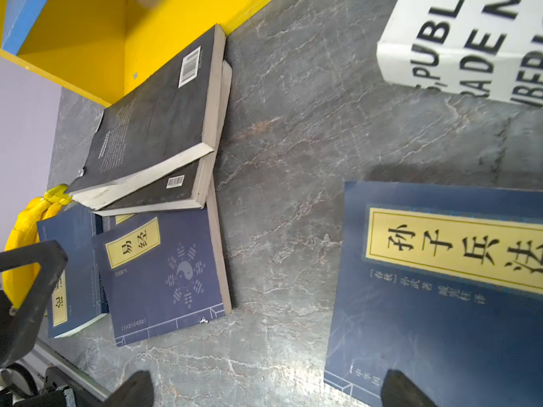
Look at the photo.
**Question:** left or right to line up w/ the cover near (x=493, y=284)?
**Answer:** Right, as far as I can tell.

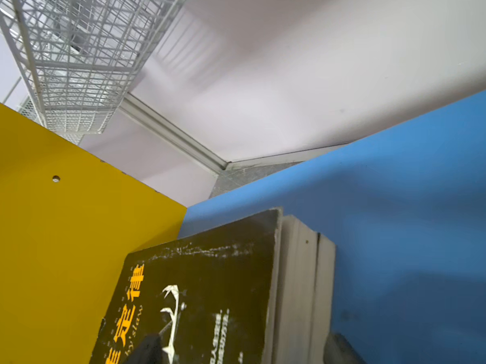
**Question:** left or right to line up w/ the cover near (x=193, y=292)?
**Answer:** Left, as far as I can tell.

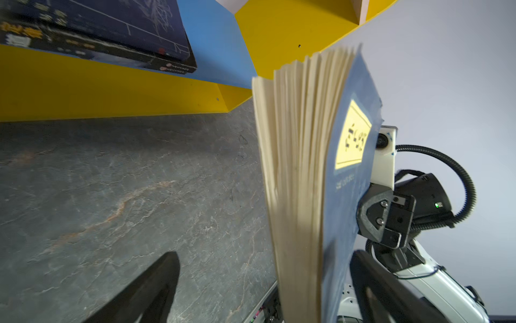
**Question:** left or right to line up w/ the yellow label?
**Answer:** Right, as far as I can tell.

